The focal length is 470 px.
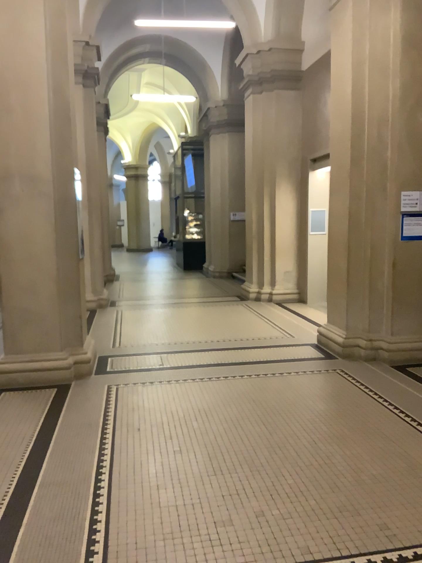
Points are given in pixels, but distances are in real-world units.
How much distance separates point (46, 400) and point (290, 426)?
211 cm

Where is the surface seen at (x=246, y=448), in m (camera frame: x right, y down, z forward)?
(0.24, 1.17, 3.18)

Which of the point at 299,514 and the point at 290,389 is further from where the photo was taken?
the point at 290,389

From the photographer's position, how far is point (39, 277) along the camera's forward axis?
4520 mm

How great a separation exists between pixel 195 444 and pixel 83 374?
6.15ft

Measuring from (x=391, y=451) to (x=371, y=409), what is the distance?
681 mm

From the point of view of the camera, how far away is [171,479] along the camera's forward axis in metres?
2.80

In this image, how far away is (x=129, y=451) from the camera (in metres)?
3.15

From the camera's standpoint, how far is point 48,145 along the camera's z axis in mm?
4387

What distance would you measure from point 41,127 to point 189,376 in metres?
2.73

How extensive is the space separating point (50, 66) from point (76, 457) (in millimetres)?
3443

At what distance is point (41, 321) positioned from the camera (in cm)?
457

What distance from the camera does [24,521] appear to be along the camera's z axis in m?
2.43

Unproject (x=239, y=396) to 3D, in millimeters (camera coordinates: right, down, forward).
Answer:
(258, 1055, 4129)

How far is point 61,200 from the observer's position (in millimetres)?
4586

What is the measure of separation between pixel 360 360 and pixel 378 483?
2.29 metres

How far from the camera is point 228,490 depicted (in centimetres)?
268

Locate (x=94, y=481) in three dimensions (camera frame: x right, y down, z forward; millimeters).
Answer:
(-682, 1216, 2781)

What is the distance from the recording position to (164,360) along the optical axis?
4.99 meters
